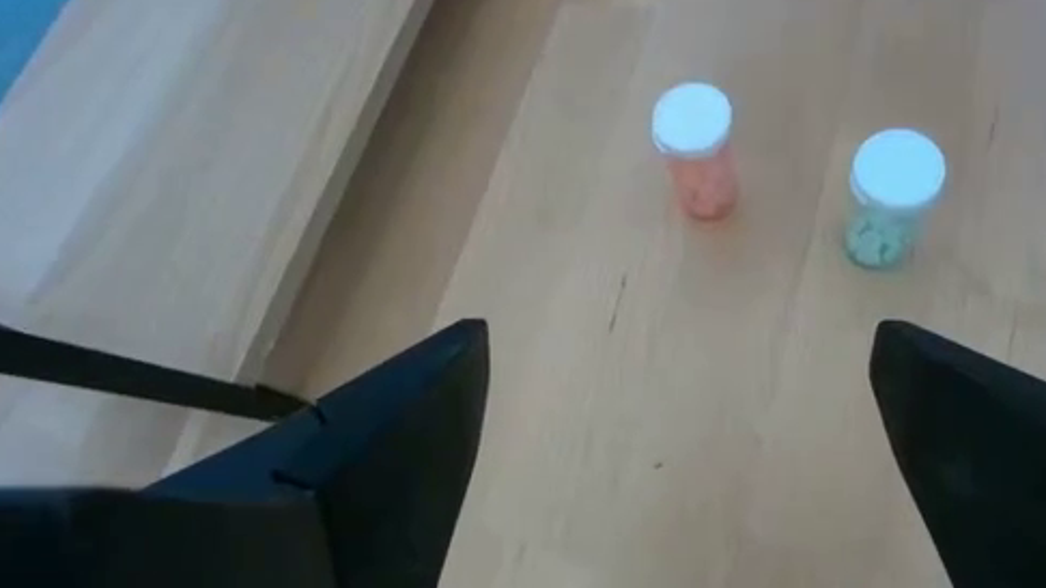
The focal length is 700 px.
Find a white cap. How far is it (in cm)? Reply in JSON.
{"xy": [691, 115], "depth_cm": 23.2}
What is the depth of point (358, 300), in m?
0.303
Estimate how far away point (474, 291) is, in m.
0.293
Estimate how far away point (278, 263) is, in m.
0.265
